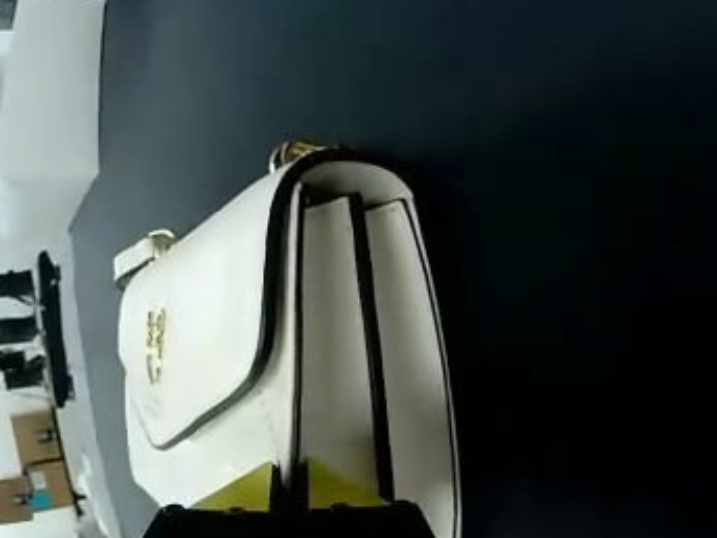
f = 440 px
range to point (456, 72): 13 cm
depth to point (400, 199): 14 cm
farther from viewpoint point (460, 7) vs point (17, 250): point (17, 250)
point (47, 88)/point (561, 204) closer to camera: point (561, 204)
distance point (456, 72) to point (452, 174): 3 cm
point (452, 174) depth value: 14 cm
